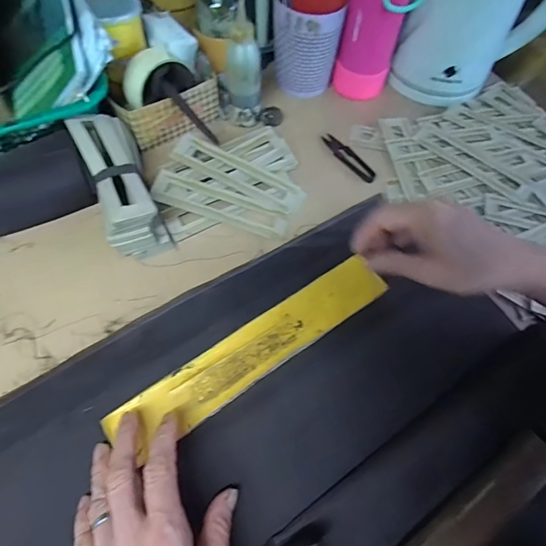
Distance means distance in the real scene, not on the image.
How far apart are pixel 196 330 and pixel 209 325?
14 millimetres

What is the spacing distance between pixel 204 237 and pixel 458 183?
326mm

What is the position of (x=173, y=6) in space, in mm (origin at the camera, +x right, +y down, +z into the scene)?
(-135, -361, 510)

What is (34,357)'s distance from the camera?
1.197ft

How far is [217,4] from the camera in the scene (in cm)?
47.3

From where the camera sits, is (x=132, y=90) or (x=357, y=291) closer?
(x=357, y=291)

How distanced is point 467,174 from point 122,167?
0.420 meters

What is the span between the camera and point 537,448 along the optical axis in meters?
0.279

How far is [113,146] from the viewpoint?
16.24 inches

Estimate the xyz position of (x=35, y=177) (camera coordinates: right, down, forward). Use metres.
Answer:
(-0.248, -0.100, 0.398)

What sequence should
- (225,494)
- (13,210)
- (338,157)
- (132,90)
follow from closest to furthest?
(225,494)
(13,210)
(132,90)
(338,157)

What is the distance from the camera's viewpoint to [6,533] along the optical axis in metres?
0.274

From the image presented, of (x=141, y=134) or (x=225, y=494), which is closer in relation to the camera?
(x=225, y=494)

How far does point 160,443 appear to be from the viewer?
0.267 meters

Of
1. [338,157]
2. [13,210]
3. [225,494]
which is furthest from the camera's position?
[338,157]

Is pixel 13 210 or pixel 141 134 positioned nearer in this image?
pixel 13 210

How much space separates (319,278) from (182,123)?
287mm

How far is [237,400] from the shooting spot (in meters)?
0.321

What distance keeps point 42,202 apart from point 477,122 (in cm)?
56.5

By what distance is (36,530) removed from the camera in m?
0.278

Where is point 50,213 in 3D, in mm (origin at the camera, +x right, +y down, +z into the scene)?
(-237, -64, 407)

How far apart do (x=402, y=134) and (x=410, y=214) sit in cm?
26.6

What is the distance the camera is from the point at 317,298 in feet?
1.182
